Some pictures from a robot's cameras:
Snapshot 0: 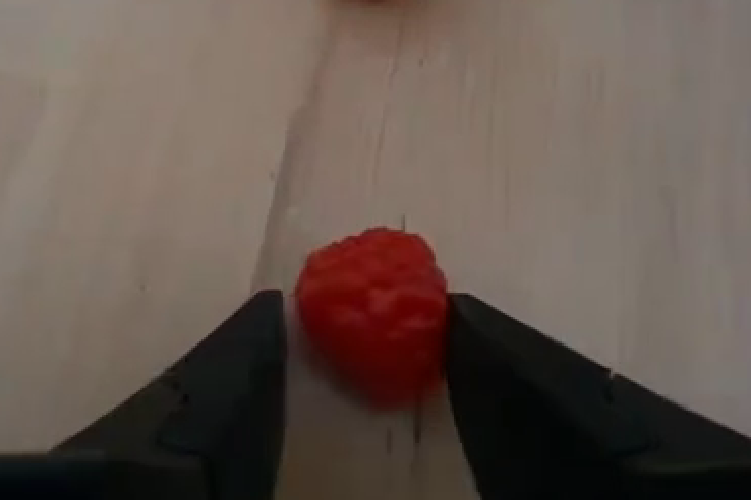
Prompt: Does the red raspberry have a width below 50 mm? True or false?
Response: True

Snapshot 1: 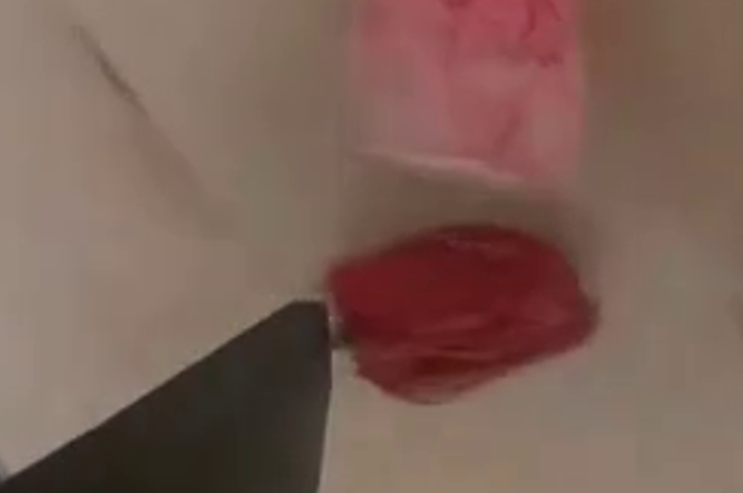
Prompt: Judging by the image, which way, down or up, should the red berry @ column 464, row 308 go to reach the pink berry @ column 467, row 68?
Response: Up

